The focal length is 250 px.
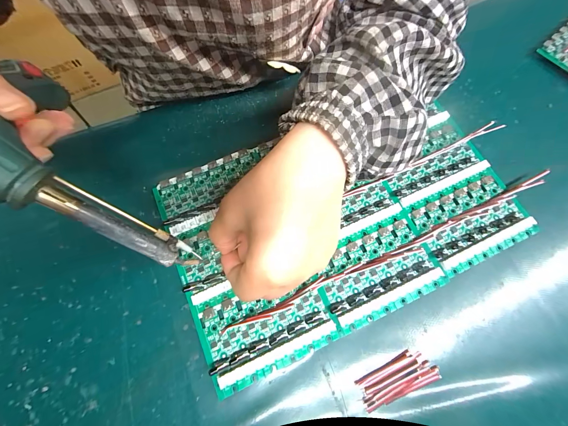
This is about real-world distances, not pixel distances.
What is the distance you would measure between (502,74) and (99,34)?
39.2 cm

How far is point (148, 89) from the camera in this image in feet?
0.789

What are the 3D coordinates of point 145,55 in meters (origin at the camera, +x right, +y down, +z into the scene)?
(-0.107, -0.121, 0.189)

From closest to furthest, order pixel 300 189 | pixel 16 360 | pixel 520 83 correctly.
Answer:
pixel 300 189 < pixel 16 360 < pixel 520 83

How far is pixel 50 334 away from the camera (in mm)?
197

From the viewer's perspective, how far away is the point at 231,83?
0.237 meters

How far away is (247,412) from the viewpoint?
0.595ft

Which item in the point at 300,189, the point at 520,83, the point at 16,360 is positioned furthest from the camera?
the point at 520,83

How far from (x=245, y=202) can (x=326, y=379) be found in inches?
5.93

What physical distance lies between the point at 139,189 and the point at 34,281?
113 millimetres

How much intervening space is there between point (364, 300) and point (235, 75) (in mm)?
230

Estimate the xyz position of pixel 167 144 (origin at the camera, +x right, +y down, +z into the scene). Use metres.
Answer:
(-0.121, -0.072, 0.254)

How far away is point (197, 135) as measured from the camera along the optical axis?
258 mm

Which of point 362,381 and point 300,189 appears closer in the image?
point 300,189

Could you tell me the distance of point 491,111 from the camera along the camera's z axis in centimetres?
26.3

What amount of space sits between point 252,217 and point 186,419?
0.163 metres

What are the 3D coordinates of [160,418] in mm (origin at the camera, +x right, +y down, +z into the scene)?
(-91, 152, 182)

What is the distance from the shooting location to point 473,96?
10.64 inches

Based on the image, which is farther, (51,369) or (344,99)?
(51,369)

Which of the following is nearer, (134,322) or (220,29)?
(220,29)

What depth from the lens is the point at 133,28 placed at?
164mm

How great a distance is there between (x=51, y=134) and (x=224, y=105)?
0.489 feet

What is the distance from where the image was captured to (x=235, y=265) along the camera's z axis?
19.3cm
